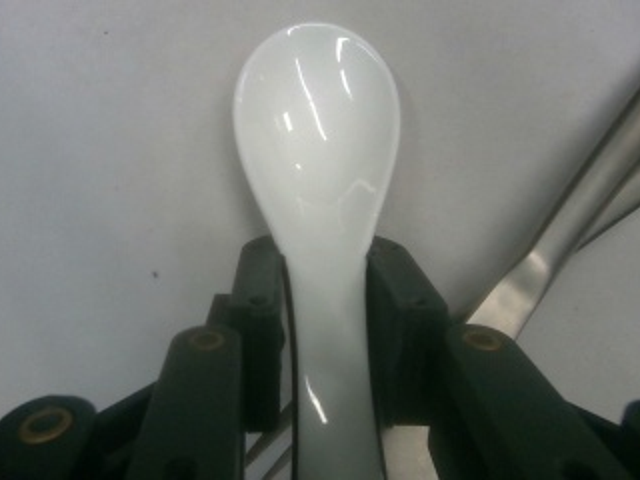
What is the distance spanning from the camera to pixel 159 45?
0.409 feet

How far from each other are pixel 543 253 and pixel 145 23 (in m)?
0.126

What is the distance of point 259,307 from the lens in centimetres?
7.1

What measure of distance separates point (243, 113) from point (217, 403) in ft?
0.196

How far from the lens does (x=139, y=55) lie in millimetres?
124

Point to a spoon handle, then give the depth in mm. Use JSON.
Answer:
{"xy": [329, 331], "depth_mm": 78}

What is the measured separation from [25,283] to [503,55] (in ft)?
0.495

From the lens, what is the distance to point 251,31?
12.6 centimetres

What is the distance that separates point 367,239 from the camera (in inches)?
3.41

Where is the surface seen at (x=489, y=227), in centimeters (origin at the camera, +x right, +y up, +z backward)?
(4.6, 0.4, -12.3)

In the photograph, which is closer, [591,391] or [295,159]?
[295,159]

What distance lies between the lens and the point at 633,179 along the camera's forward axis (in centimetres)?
12.0

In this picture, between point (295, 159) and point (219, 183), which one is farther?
point (219, 183)

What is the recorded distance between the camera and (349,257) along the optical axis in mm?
84

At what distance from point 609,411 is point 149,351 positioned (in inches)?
4.82

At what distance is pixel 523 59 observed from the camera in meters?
0.128

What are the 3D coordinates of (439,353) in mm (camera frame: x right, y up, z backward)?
(19, -18, -72)
